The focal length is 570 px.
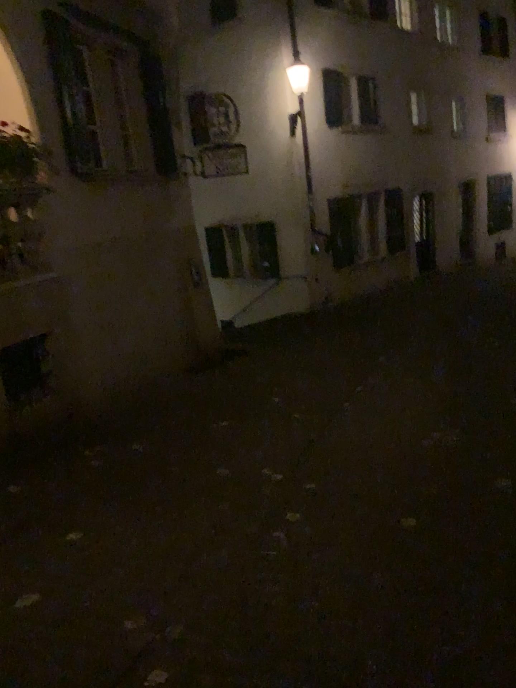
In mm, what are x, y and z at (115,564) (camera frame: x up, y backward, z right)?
(-1235, -3105, -765)

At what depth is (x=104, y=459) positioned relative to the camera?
15.5 feet

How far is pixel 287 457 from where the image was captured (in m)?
4.62

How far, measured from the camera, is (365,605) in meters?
2.56

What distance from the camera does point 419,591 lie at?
8.61ft

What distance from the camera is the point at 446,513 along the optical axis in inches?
134

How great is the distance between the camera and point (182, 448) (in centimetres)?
493

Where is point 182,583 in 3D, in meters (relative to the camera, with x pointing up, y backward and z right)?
(-1.25, -2.89, -0.37)

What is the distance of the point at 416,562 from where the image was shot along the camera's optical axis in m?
2.88

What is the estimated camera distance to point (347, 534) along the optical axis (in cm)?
325

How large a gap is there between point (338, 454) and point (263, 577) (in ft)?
6.03

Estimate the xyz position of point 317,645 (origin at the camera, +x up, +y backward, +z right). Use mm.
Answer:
(-1252, -2326, 245)

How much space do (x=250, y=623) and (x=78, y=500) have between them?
1887mm

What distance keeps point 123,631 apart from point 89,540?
0.94m

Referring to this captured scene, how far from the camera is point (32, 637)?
252cm
